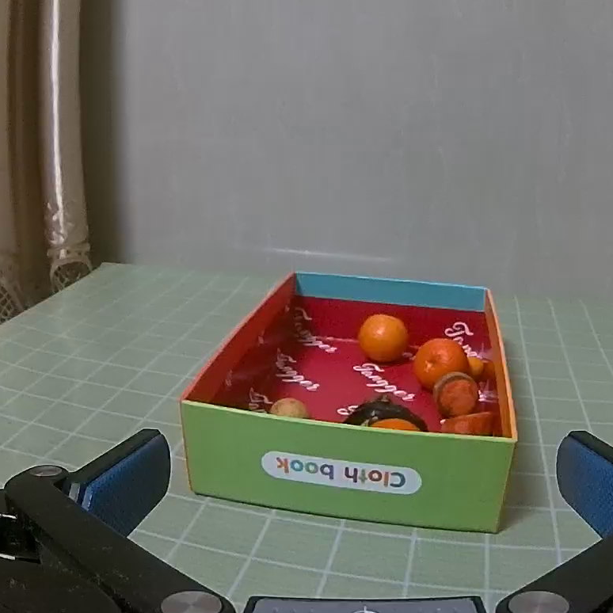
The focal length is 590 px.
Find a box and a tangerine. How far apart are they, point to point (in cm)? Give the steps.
Box: pixel (297, 348), depth ~ 47.9 cm
Tangerine: pixel (381, 337), depth ~ 44.8 cm
Gap across the image ~ 6.9 cm
Depth gap = 47.9 - 44.8 = 3.1 cm
Straight-line distance = sqrt(gap across the image**2 + depth gap**2) = sqrt(6.9**2 + 3.1**2) = 7.6 cm
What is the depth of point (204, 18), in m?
0.643
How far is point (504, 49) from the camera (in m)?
0.598
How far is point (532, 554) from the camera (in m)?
0.257
